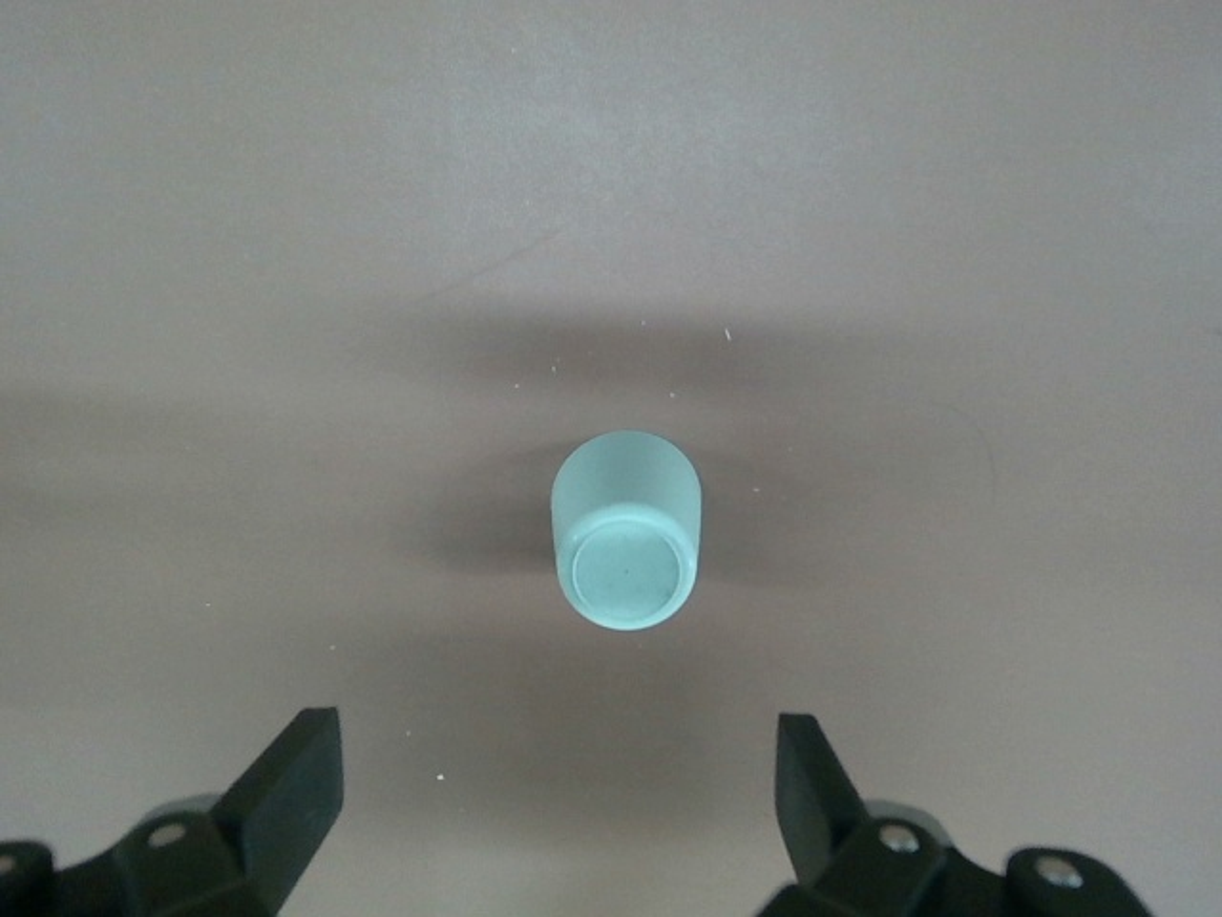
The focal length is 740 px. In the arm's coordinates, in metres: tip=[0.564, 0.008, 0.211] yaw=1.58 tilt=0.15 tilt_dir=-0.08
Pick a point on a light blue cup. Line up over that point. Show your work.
Light blue cup: at (625, 491)
Going straight down, the gripper lands at: (589, 523)
Offset right in the image ≈ 0.014 m
Offset up in the image ≈ 0.007 m
Image right, in the arm's axes = (cos(yaw), sin(yaw)) = (cos(1.58), sin(1.58)) = (-0.009, 1.000)
Image up, in the arm's axes = (-sin(yaw), cos(yaw)) = (-1.000, -0.009)
Move = offset right × image right + offset up × image up = 0.014 × (-0.009, 1.000) + 0.007 × (-1.000, -0.009) = (-0.007, 0.014) m
New position = tip + move = (0.564, 0.008) + (-0.007, 0.014) = (0.557, 0.022) m
Length of the move = √((-0.007)² + 0.014²) = 0.016 m
Lined up to begin with (within 0.02 m)? 0.016 < 0.02, so yes
